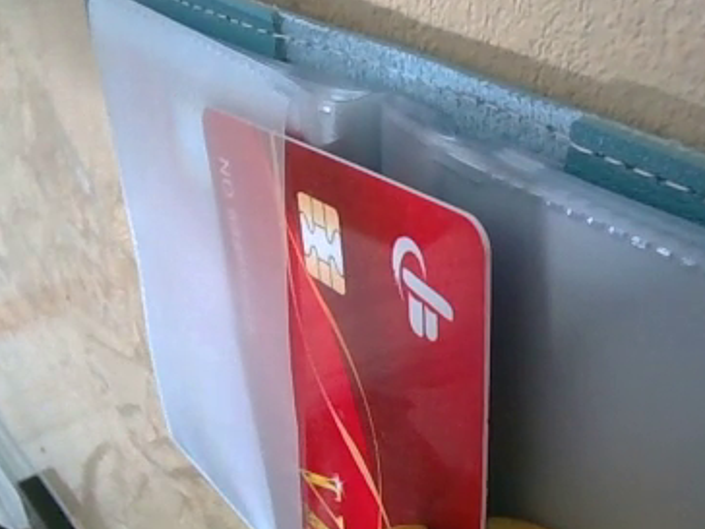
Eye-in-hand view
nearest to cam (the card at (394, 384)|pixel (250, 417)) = card at (394, 384)
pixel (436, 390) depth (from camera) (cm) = 8.0
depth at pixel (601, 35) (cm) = 6.4
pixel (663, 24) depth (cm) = 5.9
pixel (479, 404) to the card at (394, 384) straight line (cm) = 1.4
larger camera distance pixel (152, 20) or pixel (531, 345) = pixel (152, 20)
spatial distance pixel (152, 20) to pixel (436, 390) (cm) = 6.7
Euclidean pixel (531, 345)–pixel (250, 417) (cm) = 6.3
